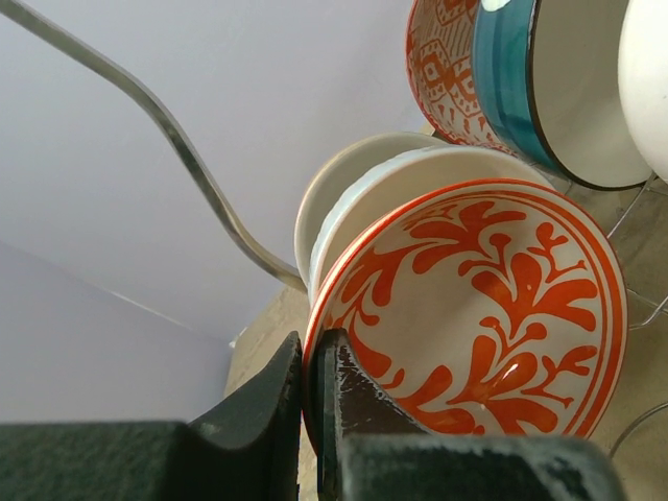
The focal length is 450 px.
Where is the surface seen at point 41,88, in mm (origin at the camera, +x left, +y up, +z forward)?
(348, 193, 543)

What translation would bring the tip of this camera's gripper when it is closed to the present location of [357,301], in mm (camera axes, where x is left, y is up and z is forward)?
(-10, 10, 0)

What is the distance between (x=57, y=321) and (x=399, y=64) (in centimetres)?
57.6

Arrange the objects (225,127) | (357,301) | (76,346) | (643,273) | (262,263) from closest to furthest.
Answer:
(357,301)
(643,273)
(262,263)
(225,127)
(76,346)

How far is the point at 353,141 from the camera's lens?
1.884 feet

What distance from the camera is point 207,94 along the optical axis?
545 millimetres

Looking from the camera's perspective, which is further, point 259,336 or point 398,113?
point 259,336

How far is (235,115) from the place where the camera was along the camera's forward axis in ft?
1.835

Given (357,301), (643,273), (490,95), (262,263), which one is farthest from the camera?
(262,263)

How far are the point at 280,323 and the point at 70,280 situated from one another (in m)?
0.342

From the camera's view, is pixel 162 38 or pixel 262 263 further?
pixel 162 38

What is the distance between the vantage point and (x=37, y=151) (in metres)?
0.591

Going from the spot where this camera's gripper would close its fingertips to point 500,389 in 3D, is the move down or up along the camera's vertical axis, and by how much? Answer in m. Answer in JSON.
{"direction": "down", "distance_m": 0.025}

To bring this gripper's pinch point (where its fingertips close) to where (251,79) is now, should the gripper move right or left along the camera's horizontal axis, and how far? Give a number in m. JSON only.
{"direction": "left", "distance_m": 0.095}

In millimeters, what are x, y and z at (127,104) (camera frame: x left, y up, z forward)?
(251, 177, 554)

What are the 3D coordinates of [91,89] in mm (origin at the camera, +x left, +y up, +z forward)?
(290, 192, 544)

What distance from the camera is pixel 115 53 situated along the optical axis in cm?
52.0

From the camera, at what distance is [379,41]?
0.505m

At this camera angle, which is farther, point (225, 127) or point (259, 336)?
point (259, 336)

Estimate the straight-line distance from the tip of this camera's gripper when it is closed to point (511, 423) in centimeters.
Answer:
7.8

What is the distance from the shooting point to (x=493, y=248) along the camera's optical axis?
155mm

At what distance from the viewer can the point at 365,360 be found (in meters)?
0.155

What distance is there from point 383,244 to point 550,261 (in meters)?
0.060

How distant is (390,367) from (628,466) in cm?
11.5

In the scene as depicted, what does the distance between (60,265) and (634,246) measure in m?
0.746

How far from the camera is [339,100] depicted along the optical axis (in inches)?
21.46

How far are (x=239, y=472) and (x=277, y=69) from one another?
0.538 meters
